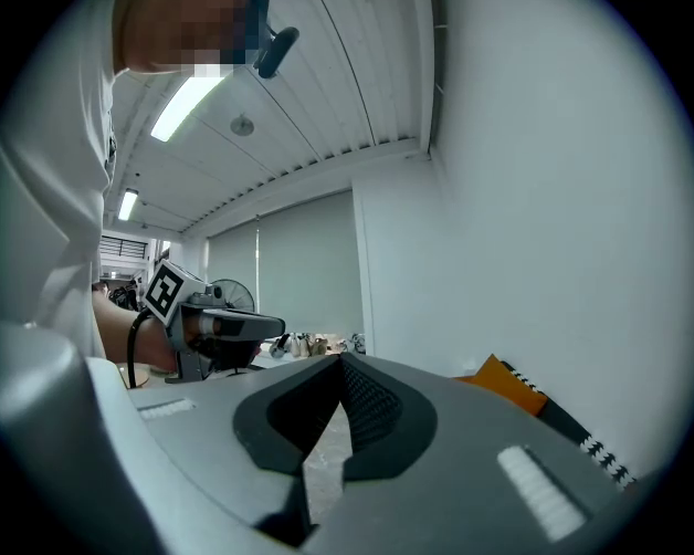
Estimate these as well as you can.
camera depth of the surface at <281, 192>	88 inches.
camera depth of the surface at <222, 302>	9 inches.
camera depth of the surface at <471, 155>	35 inches.
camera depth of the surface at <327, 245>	84 inches.
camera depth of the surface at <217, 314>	7 inches.
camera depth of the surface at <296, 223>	91 inches.
